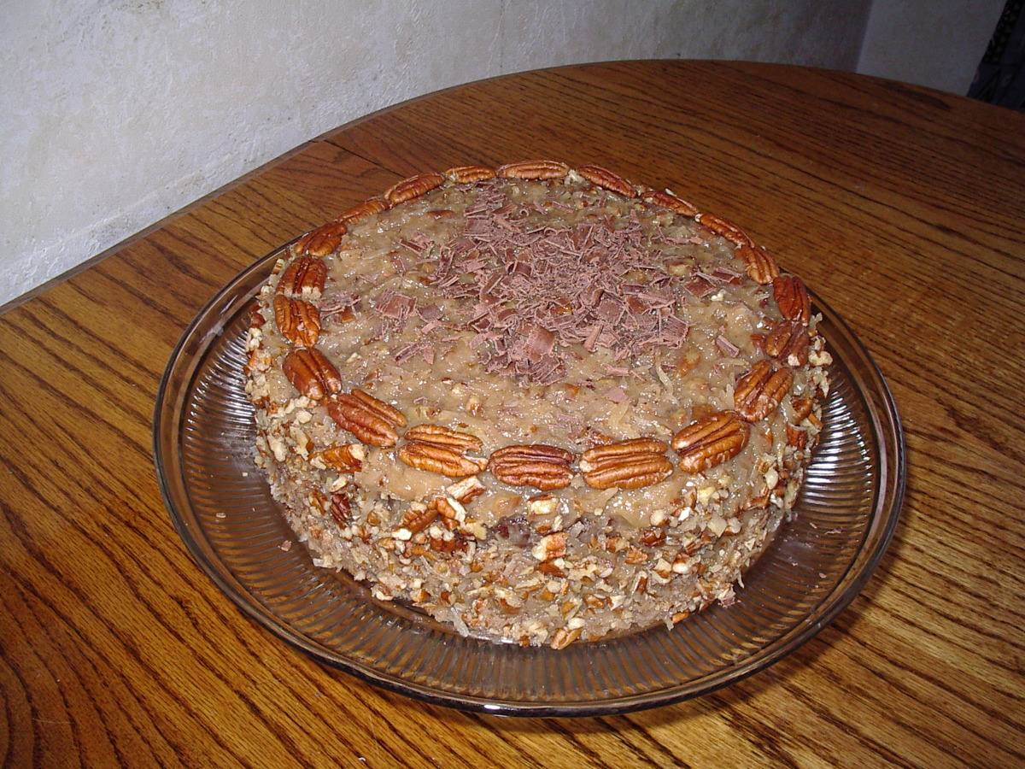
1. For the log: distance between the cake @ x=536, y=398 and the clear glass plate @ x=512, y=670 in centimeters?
10.8 centimetres
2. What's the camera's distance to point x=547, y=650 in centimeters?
51.6 centimetres
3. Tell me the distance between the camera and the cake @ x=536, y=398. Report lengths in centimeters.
52.2 centimetres
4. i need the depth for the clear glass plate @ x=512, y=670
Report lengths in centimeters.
49.7 centimetres
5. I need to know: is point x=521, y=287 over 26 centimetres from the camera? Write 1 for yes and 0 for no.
1
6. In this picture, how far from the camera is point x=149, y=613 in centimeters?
54.4 centimetres
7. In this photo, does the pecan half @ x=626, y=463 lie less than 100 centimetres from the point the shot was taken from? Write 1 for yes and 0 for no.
1
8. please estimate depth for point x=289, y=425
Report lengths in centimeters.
53.4 centimetres
